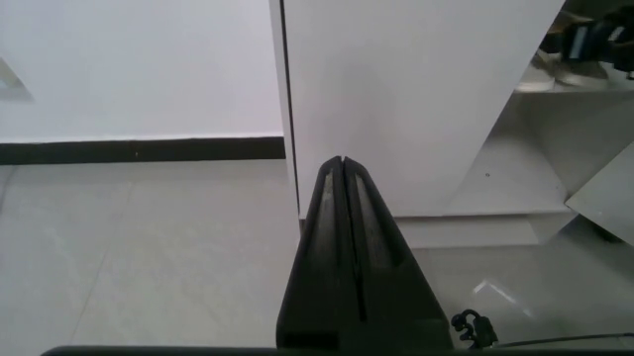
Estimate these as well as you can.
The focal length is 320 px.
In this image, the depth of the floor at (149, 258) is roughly 60.7cm.
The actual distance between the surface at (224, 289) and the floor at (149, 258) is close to 16.1cm.
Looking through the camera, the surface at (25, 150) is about 70.0cm away.
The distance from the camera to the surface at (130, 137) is 68.9cm.
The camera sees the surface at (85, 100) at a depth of 62.0cm.
